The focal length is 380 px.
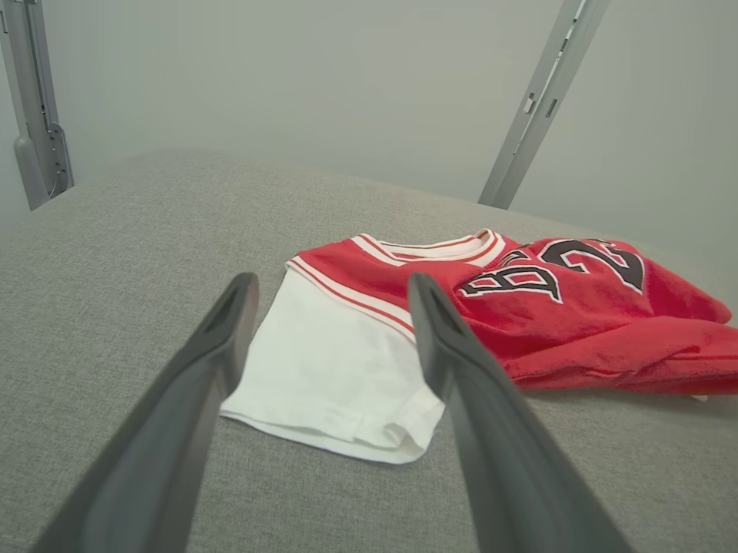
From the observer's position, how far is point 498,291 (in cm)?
26.2

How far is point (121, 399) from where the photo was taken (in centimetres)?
19.0

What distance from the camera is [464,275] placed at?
29.7 centimetres

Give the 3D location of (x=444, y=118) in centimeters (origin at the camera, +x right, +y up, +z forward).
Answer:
(15.3, 32.3, 77.6)

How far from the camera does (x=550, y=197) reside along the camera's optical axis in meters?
0.88

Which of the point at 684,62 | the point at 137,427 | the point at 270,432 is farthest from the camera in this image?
the point at 684,62

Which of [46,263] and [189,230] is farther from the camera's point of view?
[189,230]

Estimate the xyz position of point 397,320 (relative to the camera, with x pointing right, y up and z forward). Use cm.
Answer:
(1.9, -3.0, 26.5)

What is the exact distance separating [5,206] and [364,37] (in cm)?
75.8

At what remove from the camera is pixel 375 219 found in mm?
409

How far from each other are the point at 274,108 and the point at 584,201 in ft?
2.33

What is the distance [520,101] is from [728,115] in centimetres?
41.8

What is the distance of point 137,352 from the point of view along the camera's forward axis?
0.696 feet

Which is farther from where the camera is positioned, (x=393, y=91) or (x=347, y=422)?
(x=393, y=91)

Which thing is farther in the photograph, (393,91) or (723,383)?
(393,91)

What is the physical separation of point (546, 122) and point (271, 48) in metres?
0.57

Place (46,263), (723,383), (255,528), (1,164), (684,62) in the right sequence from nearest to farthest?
(255,528) → (46,263) → (723,383) → (1,164) → (684,62)

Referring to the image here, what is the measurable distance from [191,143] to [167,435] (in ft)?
2.85

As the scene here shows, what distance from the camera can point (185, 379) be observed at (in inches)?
2.75

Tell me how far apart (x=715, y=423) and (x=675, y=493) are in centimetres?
8.6

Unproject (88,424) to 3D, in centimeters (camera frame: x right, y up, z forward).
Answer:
(-14.5, -7.8, 17.8)

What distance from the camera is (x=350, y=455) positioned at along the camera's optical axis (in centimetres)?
20.6

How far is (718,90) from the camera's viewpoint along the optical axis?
29.84 inches
